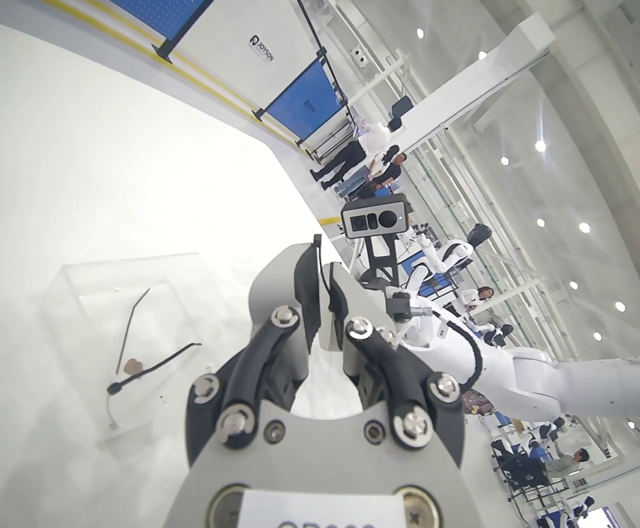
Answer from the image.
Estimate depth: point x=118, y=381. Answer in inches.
5.7

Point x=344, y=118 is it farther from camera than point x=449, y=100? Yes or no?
yes

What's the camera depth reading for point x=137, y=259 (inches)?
7.7

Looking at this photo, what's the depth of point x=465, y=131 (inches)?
181.6

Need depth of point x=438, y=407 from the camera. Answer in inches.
2.5

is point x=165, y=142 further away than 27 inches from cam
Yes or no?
no

